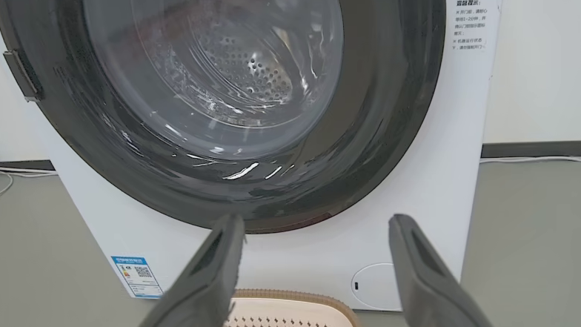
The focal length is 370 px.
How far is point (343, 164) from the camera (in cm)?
42.3
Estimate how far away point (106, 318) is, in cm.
67.9
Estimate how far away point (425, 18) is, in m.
0.318
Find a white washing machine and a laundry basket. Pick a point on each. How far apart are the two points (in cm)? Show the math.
White washing machine: pixel (249, 34), depth ≈ 43.5 cm
Laundry basket: pixel (282, 321), depth ≈ 52.3 cm
Gap across the image ≈ 38.2 cm
Depth gap = 52.3 - 43.5 = 8.8 cm
Total distance = √(gap across the image² + depth gap²) = √(38.2² + 8.8²) = 39.2 cm
